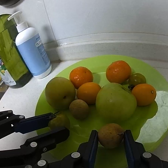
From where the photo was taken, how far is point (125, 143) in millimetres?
90

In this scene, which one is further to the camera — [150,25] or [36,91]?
[36,91]

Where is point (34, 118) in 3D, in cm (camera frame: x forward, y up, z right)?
(13.4, -4.0, -6.5)

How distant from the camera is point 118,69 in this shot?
6.73 inches

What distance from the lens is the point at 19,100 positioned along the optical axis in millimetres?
264

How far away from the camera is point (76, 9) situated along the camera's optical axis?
0.230 meters

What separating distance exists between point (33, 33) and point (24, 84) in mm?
146

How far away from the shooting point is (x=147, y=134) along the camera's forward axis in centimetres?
10.7

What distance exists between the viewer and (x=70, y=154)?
7.6 centimetres

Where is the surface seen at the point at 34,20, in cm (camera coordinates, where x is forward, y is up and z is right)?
(28.0, 18.7, -15.5)

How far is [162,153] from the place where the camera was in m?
0.095

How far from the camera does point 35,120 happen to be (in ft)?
0.439

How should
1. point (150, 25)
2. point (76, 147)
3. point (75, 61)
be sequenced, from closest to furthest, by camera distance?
point (76, 147), point (150, 25), point (75, 61)

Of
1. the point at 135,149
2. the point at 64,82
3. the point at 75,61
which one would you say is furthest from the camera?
the point at 75,61

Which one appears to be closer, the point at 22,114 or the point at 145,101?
the point at 145,101

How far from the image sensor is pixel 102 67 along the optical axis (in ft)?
0.763

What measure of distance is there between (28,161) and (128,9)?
28.4cm

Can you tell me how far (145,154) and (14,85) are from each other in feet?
1.140

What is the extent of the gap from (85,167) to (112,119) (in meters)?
0.072

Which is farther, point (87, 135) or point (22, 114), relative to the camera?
point (22, 114)

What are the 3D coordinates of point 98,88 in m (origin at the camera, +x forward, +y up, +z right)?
(0.164, -0.007, 0.020)

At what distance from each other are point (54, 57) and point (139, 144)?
0.318 m

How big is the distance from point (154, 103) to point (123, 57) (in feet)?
0.405
